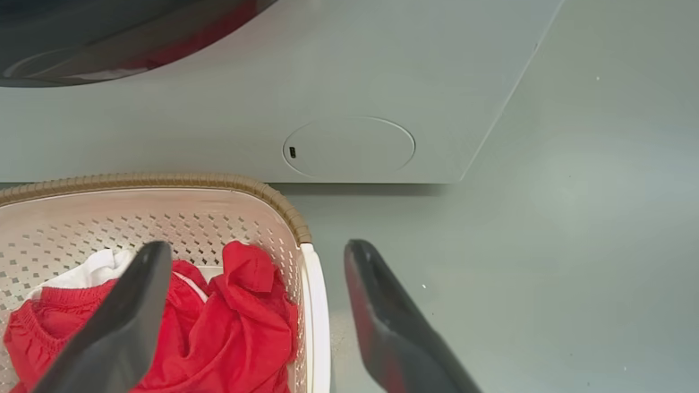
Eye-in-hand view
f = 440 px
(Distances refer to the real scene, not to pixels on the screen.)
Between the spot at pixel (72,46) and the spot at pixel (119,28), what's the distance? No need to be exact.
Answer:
roughly 3 centimeters
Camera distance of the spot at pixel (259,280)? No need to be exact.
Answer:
roughly 33 centimeters
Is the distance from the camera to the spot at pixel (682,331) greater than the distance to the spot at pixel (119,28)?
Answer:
yes
